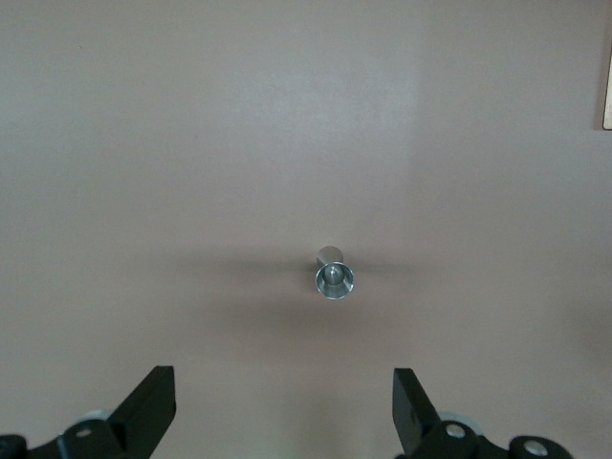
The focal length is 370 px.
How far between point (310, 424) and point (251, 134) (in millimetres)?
487

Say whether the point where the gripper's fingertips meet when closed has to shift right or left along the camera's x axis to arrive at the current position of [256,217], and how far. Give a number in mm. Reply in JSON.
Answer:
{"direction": "left", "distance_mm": 69}

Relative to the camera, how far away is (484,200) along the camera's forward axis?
56.5cm

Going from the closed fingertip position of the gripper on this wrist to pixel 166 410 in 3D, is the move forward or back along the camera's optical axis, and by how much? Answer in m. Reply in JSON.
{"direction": "back", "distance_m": 0.023}

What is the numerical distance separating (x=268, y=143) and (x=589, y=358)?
64.0 cm

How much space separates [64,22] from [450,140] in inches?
22.29

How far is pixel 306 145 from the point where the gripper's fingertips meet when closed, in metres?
0.423

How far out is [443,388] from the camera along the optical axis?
625 mm

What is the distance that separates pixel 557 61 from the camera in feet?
1.737

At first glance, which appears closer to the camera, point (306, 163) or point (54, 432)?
point (306, 163)

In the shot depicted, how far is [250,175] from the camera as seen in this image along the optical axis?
548 mm

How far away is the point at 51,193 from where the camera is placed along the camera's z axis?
1.788 ft

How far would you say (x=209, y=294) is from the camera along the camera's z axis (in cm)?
58.2

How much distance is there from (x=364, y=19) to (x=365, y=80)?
8.1cm

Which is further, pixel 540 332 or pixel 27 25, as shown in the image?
pixel 540 332

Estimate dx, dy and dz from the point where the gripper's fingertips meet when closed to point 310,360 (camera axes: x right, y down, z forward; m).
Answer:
(0.012, 0.148, 0.444)

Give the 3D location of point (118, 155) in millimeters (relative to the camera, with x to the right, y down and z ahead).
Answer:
(-279, -114, 537)

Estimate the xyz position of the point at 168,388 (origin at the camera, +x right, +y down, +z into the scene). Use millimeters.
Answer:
(-55, 61, 143)

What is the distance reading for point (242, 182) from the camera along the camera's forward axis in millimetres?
549

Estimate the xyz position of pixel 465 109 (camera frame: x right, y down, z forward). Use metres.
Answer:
(0.228, -0.181, 0.539)

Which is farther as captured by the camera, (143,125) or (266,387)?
(266,387)

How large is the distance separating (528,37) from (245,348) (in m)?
0.629

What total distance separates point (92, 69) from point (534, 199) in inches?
26.64

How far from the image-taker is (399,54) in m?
0.522

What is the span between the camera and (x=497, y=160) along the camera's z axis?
0.554 metres
